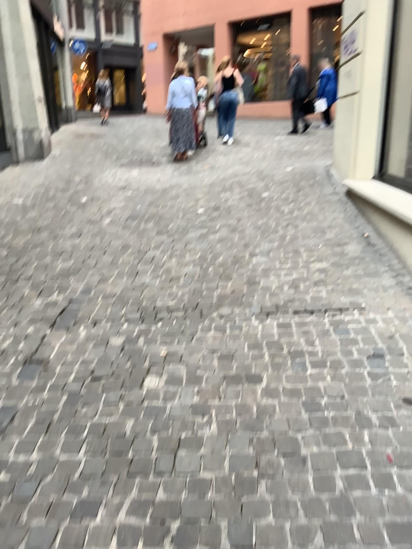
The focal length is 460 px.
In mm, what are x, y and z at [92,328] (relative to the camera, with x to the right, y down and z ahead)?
(-699, 370, 2848)

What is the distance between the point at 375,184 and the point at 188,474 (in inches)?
131

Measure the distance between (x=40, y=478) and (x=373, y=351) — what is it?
65.4 inches

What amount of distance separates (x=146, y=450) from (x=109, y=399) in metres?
0.41

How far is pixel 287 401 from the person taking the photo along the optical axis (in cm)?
207

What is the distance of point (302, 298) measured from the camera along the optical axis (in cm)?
302

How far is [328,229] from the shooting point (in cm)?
422

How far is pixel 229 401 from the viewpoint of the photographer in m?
2.10

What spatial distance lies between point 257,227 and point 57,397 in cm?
273

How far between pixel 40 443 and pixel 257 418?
913mm

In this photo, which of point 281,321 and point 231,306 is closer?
point 281,321

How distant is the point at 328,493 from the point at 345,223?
314 centimetres

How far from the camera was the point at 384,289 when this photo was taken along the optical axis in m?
3.04

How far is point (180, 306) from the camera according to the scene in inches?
119

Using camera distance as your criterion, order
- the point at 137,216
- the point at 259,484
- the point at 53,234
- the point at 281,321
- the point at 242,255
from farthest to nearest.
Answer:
the point at 137,216
the point at 53,234
the point at 242,255
the point at 281,321
the point at 259,484

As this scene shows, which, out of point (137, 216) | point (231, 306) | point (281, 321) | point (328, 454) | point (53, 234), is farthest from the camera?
point (137, 216)

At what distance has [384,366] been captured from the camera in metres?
2.24

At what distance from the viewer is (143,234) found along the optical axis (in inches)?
171

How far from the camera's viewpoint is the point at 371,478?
1.65 metres

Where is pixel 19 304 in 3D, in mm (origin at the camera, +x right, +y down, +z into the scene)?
(-1296, 252, 3205)

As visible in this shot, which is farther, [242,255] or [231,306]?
[242,255]

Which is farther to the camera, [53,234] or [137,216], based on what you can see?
[137,216]

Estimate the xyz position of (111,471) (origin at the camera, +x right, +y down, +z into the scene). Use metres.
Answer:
(-0.36, 0.77, 1.75)
